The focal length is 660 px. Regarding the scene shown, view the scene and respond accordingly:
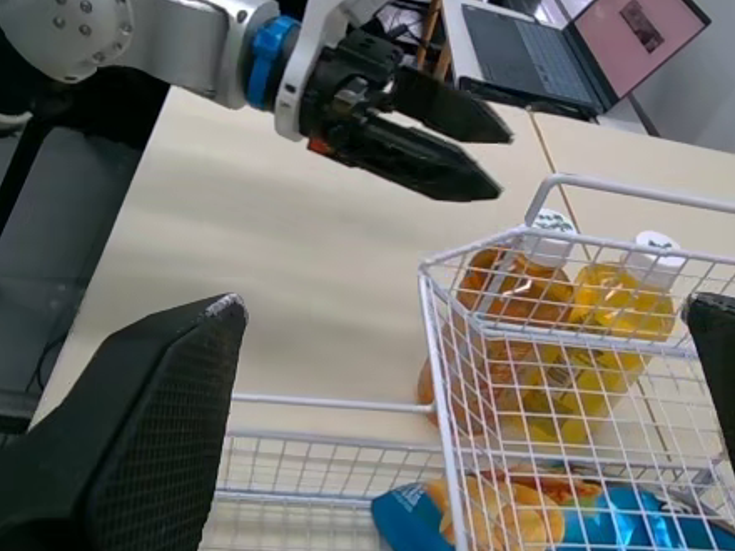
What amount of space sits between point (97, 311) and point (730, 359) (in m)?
0.401

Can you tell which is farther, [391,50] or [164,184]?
[164,184]

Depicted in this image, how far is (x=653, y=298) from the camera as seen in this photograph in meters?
0.352

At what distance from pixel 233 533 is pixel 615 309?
0.233m

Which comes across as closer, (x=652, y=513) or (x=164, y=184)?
(x=652, y=513)

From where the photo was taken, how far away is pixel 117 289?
1.446ft

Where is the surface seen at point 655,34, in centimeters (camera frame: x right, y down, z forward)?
(55.0, -46.2, 119.5)

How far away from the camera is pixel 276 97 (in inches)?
12.56

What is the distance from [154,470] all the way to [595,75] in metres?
1.348

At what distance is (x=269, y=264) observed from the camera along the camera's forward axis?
0.489 m

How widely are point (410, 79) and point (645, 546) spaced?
0.824 feet

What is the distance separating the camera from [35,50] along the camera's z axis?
1.047 feet

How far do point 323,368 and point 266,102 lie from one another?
0.591 ft

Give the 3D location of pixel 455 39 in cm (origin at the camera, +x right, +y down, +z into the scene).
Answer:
(17.1, -46.6, 126.5)

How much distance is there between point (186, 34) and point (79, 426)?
0.284 m

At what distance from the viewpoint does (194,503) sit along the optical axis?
3.28 inches

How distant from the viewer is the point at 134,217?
49.1 cm

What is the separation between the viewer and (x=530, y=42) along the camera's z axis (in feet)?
4.377

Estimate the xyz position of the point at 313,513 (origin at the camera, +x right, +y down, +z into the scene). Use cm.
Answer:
(-2.9, 13.0, 36.4)

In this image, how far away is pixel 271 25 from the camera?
0.319m

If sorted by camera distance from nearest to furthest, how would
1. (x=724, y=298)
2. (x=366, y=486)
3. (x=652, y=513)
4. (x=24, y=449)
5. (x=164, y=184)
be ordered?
(x=24, y=449) < (x=724, y=298) < (x=652, y=513) < (x=366, y=486) < (x=164, y=184)

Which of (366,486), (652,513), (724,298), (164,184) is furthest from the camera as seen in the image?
(164,184)
